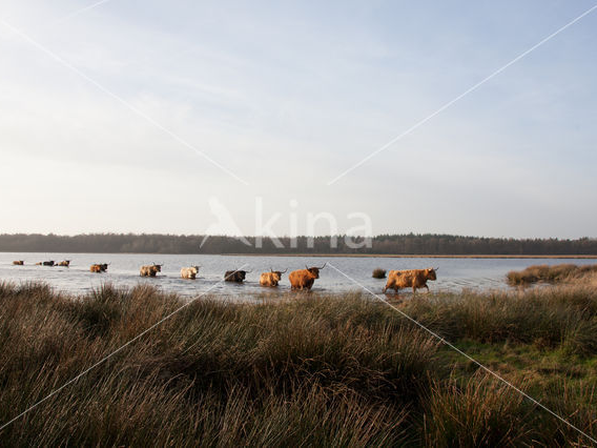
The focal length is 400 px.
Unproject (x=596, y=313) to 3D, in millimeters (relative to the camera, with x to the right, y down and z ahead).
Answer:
(7841, 2381, 10636)

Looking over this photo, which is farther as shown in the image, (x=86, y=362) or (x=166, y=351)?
(x=166, y=351)

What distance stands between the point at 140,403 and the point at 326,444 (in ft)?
5.50

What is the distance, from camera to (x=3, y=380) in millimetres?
3857

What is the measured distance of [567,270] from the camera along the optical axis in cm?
3486

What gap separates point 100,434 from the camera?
2839 mm

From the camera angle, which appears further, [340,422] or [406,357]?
[406,357]

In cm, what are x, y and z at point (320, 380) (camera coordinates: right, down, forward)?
(27, 196, 495)

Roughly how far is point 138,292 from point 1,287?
15.1 feet

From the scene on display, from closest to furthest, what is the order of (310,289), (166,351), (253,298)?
(166,351)
(253,298)
(310,289)

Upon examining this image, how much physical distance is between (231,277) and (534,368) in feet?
73.3

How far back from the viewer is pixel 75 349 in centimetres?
488

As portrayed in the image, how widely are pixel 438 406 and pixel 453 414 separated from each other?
21cm

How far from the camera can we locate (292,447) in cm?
317

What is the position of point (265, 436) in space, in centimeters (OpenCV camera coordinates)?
(-26, 165, 304)

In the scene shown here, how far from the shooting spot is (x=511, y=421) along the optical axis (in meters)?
3.79

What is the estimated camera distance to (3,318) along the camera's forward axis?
6101mm

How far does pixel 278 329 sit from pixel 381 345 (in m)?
1.58

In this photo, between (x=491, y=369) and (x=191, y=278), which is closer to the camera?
(x=491, y=369)

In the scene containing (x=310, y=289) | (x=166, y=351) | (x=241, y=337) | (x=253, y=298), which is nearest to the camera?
(x=166, y=351)

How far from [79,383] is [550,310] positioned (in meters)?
10.0

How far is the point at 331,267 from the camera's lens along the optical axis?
50.1 metres

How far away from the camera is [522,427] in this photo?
3.78 meters
